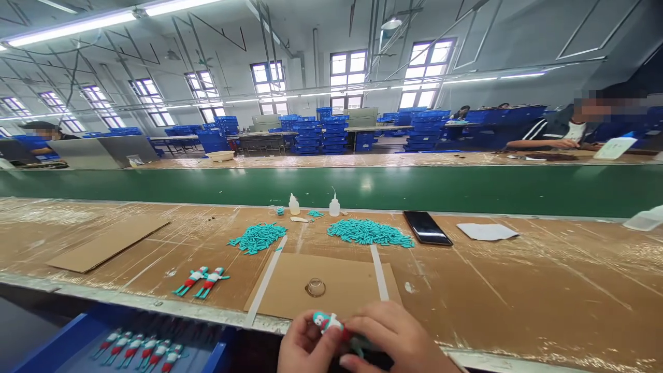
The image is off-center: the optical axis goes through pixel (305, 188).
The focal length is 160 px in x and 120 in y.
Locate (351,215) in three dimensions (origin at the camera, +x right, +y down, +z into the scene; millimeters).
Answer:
(162, 128, 574)

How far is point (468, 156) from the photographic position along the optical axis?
119.5cm

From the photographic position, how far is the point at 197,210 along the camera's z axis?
27.48 inches

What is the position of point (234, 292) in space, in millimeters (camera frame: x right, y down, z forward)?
(-152, 295, 344)

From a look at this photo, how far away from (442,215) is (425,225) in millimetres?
112

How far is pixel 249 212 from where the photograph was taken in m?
0.640

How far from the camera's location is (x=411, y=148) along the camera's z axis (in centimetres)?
397.9

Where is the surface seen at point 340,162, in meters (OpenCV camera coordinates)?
(0.259, -0.250, 1.225)

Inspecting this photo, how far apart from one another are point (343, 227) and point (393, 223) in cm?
16.8

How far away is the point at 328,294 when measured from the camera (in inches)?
12.81

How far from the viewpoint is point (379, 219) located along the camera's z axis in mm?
545

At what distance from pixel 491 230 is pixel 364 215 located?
13.88 inches

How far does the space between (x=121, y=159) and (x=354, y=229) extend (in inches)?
93.35

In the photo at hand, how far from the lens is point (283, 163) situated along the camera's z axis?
4.373 feet

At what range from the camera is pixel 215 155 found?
163.1cm

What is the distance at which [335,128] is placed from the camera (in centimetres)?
354.3
